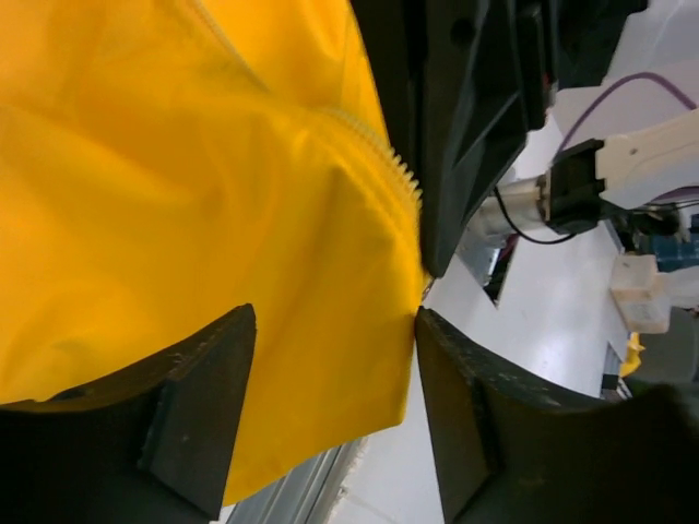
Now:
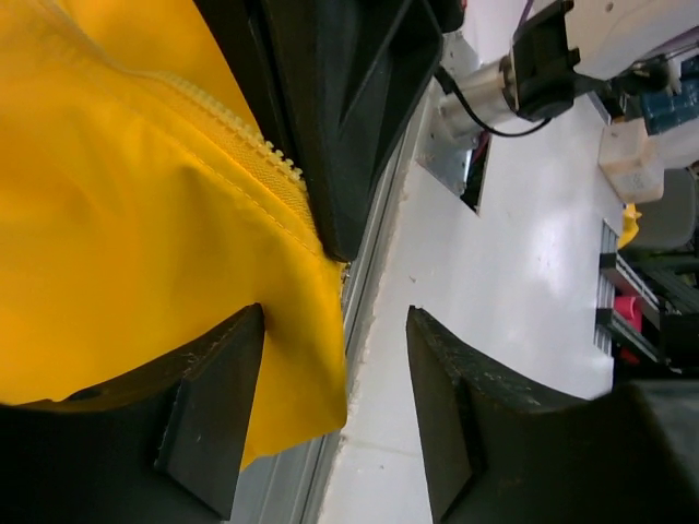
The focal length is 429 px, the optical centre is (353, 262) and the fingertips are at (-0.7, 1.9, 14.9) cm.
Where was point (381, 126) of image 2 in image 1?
[474, 185]
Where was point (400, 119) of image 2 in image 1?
[488, 183]
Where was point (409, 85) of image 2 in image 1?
[498, 161]
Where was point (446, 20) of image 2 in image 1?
[532, 120]
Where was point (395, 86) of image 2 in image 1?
[487, 160]
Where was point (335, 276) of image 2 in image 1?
[421, 285]
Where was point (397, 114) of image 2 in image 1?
[487, 178]
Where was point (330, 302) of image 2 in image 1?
[414, 305]
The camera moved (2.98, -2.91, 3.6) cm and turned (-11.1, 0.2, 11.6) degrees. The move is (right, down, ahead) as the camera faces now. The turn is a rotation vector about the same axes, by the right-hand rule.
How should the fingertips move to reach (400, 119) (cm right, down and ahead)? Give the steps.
Match in image 1: (488, 183)
Lens distortion: small
Without the rotation = (488, 183) rotated by (11.1, -0.2, -11.6) degrees = (466, 66)
Parallax in x = 466 - 400 = 66 px
Pixels from centre = 466 - 353 = 113 px
Depth = (focal length * move right - pixels from centre * move ahead) / parallax = (429 * 2.98 - 113 * 3.6) / 66 = (1278.42 - 406.8) / 66 = 871.62 / 66 = 13.2 cm
Right of the camera = (x - centre x) * depth / focal length = (400 - 353) * 13.2 / 429 = 1.4 cm
Down from the camera = (y - centre y) * depth / focal length = (119 - 262) * 13.2 / 429 = -4.4 cm
Offset = (right, down, depth) - fingertips = (1.4, -4.4, 13.2) - (-0.7, 1.9, 14.9) = (2.1, -6.3, -1.7) cm
Between the fingers? no
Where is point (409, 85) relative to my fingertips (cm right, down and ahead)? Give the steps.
Match in image 1: (498, 161)
Lens distortion: small
Without the rotation = (498, 161) rotated by (11.1, -0.2, -11.6) degrees = (473, 39)
Parallax in x = 473 - 409 = 64 px
Pixels from centre = 473 - 353 = 120 px
Depth = (focal length * move right - pixels from centre * move ahead) / parallax = (429 * 2.98 - 120 * 3.6) / 64 = (1278.42 - 432) / 64 = 846.42 / 64 = 13.2 cm
Right of the camera = (x - centre x) * depth / focal length = (409 - 353) * 13.2 / 429 = 1.7 cm
Down from the camera = (y - centre y) * depth / focal length = (85 - 262) * 13.2 / 429 = -5.4 cm
Offset = (right, down, depth) - fingertips = (1.7, -5.4, 13.2) - (-0.7, 1.9, 14.9) = (2.4, -7.3, -1.7) cm
Between the fingers? no
